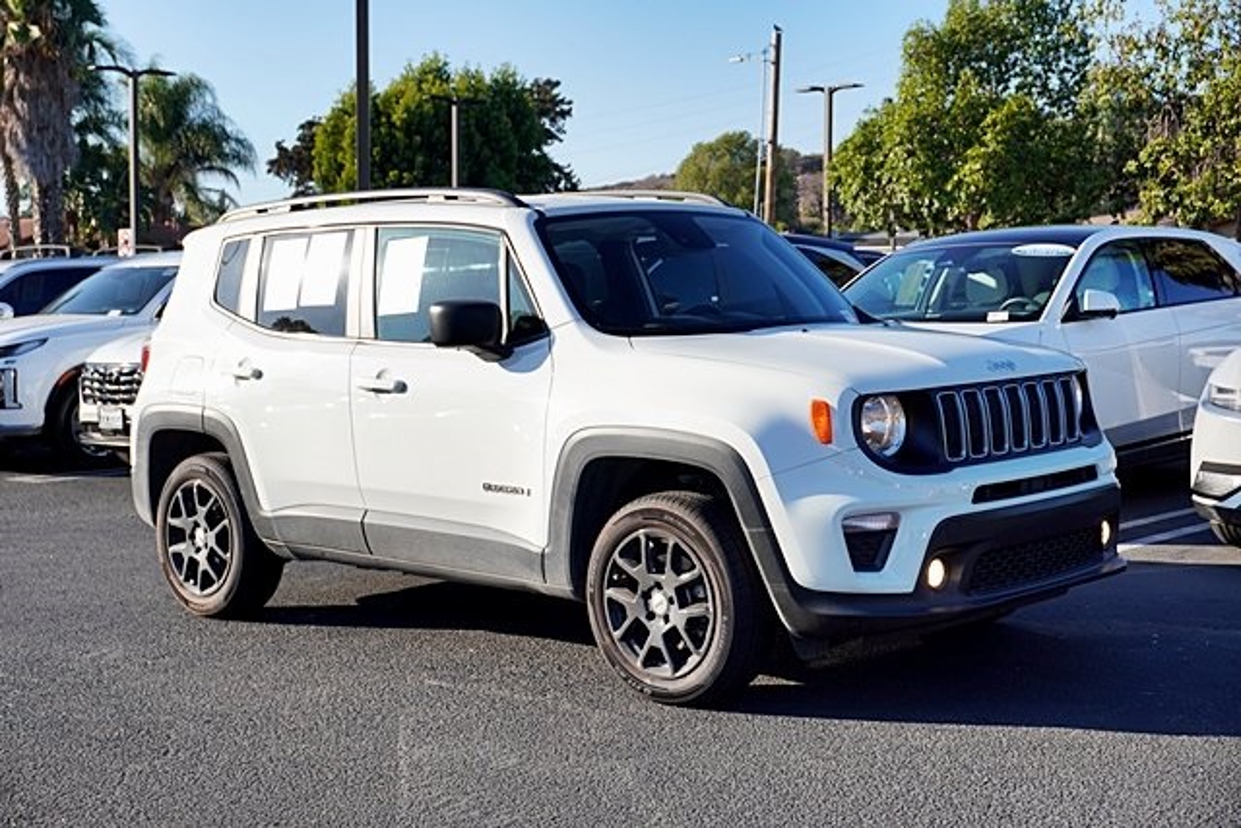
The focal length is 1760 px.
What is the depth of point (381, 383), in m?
6.214
